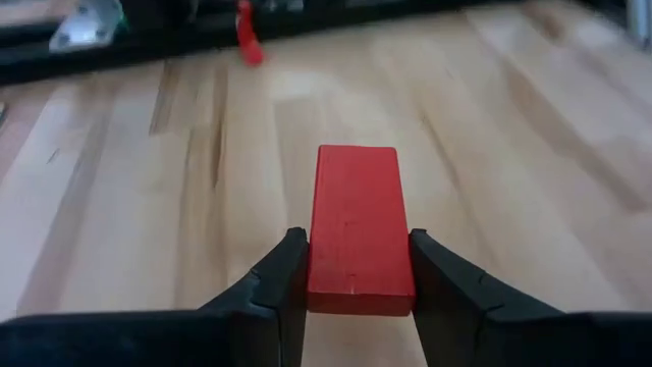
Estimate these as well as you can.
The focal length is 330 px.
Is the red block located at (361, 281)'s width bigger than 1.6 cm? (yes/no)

yes

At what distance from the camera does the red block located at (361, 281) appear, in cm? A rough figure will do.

9 cm

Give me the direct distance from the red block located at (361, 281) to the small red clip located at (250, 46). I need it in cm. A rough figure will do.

24 cm

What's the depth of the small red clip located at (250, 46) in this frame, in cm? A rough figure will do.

27 cm

